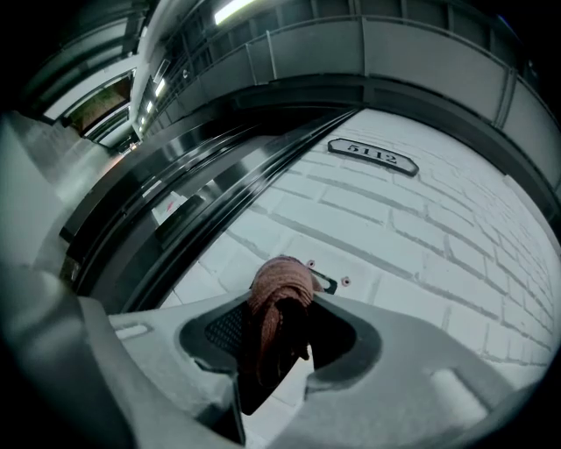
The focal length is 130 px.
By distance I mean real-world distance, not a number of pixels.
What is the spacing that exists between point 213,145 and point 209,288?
1245mm

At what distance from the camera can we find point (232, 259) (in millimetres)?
183

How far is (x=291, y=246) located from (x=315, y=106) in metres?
1.285

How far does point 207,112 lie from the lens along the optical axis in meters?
1.615

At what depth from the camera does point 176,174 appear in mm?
755

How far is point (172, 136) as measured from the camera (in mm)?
1363

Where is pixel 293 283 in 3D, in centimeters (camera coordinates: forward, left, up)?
(8.0, -0.7, -3.8)

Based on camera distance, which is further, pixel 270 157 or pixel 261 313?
pixel 270 157

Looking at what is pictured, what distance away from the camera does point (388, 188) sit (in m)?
0.228

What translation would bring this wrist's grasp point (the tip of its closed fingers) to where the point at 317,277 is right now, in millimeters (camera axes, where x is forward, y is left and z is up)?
(22, -43, -2)

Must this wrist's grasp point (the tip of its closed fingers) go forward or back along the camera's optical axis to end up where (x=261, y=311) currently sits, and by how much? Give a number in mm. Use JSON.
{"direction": "back", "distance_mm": 32}

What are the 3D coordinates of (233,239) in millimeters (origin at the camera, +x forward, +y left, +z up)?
(203, 78, -25)

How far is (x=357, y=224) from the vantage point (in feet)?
0.623

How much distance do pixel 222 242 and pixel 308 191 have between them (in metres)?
0.181

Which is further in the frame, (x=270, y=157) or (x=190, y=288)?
(x=270, y=157)

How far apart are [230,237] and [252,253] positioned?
0.051 m

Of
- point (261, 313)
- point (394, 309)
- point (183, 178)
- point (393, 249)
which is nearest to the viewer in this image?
point (261, 313)

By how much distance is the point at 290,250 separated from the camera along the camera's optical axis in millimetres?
181

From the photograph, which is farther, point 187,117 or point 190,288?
point 187,117

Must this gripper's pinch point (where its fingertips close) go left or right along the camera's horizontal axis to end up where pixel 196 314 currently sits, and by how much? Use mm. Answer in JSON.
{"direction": "left", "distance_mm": 40}

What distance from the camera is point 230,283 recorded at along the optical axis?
16.1 cm

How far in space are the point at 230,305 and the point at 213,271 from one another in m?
0.123

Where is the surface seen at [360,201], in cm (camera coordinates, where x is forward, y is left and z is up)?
(21.6, -14.0, 4.1)

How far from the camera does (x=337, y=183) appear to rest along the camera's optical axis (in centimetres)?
25.2

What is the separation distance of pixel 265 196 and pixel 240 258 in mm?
128

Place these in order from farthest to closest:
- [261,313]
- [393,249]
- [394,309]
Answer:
[393,249]
[394,309]
[261,313]

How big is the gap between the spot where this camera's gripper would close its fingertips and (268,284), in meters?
0.031
